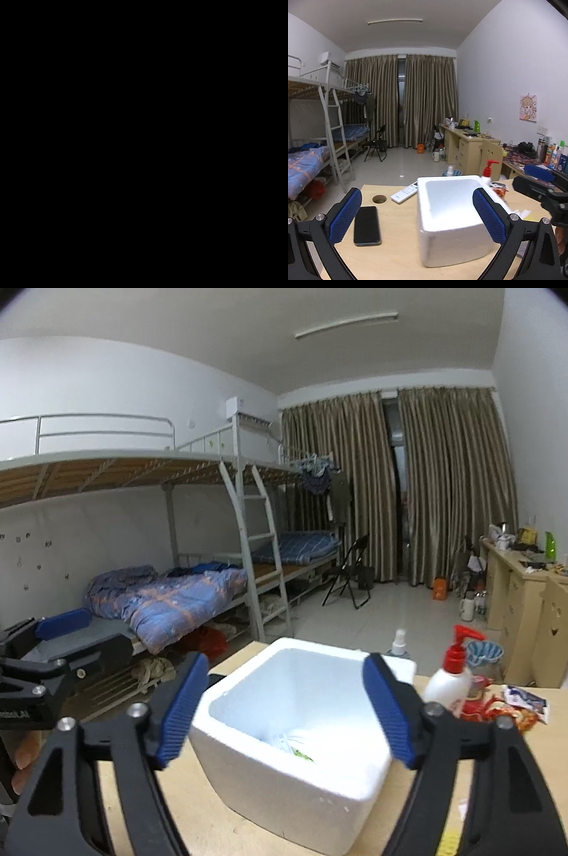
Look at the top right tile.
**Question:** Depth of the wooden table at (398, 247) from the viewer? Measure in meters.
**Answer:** I'd say 0.245 meters.

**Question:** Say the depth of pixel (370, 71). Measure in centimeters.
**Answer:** I'd estimate 307.4 centimeters.

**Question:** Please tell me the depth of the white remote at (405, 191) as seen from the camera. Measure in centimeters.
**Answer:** It's roughly 47.9 centimeters from the lens.

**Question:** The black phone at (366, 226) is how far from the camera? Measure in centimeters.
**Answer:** 28.8 centimeters, roughly.

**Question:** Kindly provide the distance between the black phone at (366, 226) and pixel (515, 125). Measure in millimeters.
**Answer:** Just about 1788 millimeters.

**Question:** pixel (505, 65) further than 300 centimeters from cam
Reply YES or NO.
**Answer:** NO

